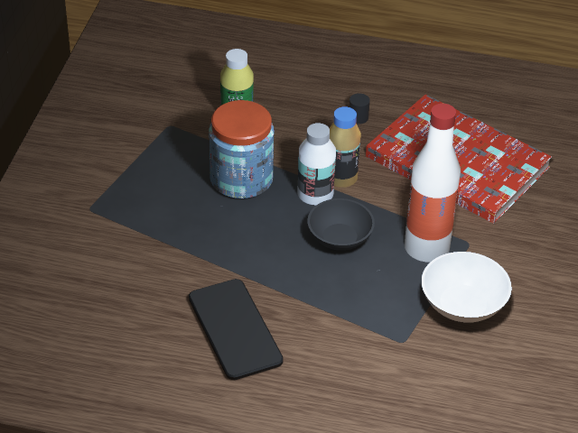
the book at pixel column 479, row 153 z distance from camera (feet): 6.7
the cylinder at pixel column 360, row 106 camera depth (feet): 6.9
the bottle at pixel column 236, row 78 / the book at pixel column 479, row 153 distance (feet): 1.2
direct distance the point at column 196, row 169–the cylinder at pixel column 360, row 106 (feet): 0.8
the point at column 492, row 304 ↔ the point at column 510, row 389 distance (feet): 0.4
